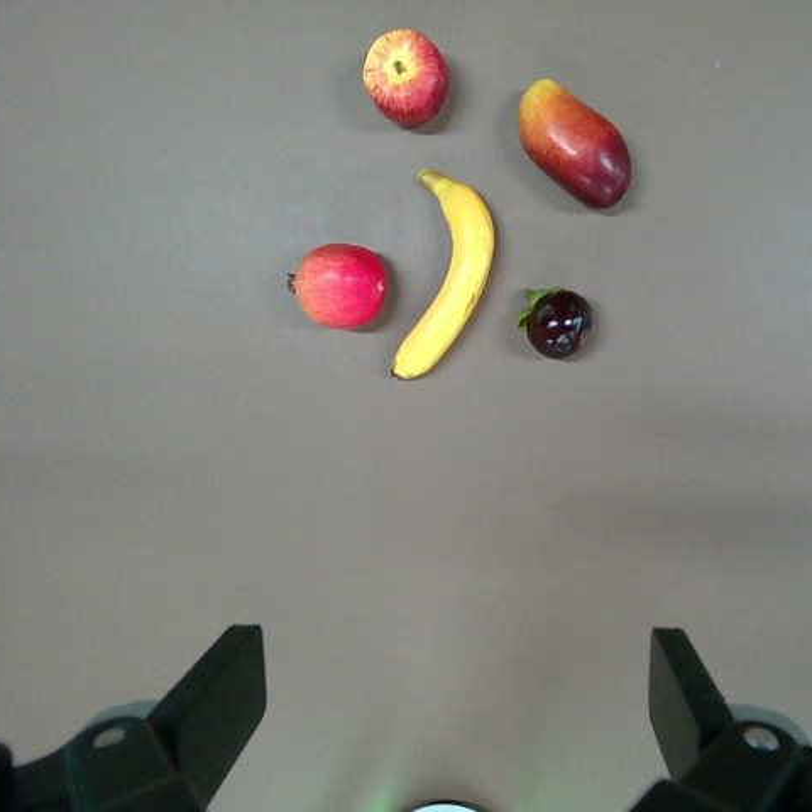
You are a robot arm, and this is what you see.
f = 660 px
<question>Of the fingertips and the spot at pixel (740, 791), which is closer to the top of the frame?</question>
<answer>the fingertips</answer>
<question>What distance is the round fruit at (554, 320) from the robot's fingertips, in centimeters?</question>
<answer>approx 43.3cm</answer>
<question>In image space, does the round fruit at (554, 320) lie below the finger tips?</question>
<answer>no</answer>
